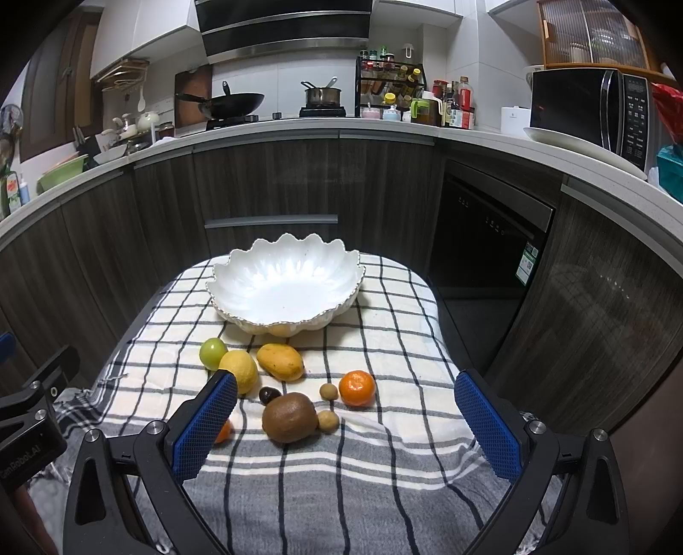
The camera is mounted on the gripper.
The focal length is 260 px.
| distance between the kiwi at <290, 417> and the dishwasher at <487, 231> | 63.6 centimetres |
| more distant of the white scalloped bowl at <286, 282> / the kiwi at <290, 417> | the white scalloped bowl |
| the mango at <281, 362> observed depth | 33.2 centimetres |
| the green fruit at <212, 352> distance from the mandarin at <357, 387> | 20.2 centimetres |
